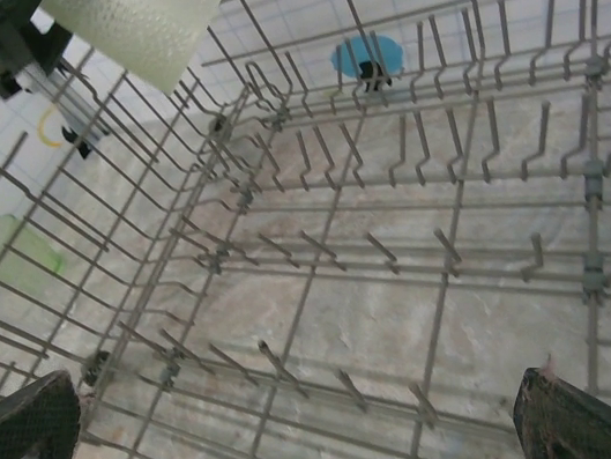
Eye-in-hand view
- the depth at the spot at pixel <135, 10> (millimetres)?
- about 220 mm
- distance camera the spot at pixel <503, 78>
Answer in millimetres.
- about 458 mm
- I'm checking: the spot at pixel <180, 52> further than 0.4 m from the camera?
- no
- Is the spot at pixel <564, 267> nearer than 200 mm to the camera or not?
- no
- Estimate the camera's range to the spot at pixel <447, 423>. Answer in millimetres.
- about 296 mm
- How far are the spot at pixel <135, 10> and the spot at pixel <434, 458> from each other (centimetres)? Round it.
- about 31 cm
